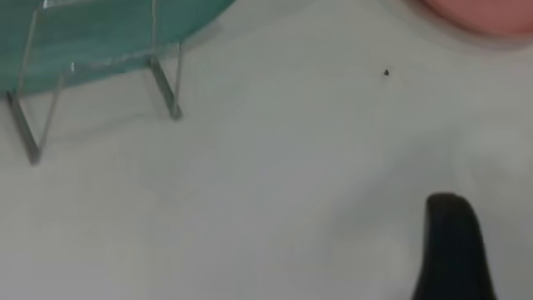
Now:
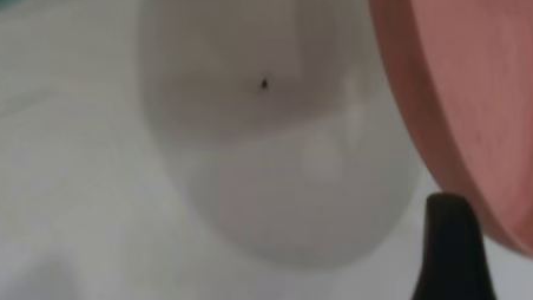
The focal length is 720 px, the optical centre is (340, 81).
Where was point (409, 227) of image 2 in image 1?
[527, 184]
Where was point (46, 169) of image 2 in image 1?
[239, 141]
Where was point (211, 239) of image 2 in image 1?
[355, 187]
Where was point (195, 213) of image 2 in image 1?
[341, 169]
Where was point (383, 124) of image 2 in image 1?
[493, 106]
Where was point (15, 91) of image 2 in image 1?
[217, 95]
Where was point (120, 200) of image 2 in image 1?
[288, 160]
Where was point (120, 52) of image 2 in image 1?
[280, 68]
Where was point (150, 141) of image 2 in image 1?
[305, 122]
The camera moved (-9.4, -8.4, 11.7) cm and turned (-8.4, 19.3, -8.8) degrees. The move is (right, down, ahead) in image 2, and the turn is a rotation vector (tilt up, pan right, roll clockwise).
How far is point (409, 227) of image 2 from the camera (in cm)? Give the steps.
Same point in image 1: (527, 184)
Lens distortion: small
Without the rotation = (527, 184) rotated by (8.4, -19.3, 8.8) degrees = (271, 84)
Disparity in y = 84 - 227 = -143 px
Pixels from centre = 84 - 81 = 3 px
Depth = (focal length × move down - pixels from centre × move ahead) / disparity = (720 × (-8.4) - 3 × 11.7) / (-143) = (-6048 - 35.1) / (-143) = -6083.1 / (-143) = 42.5 cm
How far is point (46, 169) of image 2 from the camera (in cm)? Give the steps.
Same point in image 1: (239, 141)
Lens distortion: small
Without the rotation = (239, 141) rotated by (8.4, -19.3, 8.8) degrees = (-32, -3)
Disparity in y = -3 - 169 = -172 px
Pixels from centre = -3 - 81 = -84 px
Depth = (focal length × move down - pixels from centre × move ahead) / disparity = (720 × (-8.4) - (-84) × 11.7) / (-172) = (-6048 - (-982.8)) / (-172) = -5065.2 / (-172) = 29.4 cm
